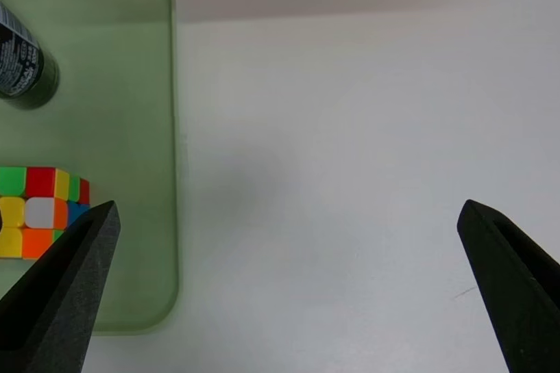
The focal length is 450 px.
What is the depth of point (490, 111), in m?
0.319
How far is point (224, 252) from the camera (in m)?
0.317
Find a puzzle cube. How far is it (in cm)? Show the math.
Pixel: (40, 194)
Edges: (26, 258), (28, 167)
Size in pixels = √((28 - 26)² + (258 - 167)²) = 91 px
Actual size ≈ 5.5 cm
Depth = focal length · actual size / size in pixels = 450 · 5.5 / 91 = 27.2 cm
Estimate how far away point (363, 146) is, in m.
0.319
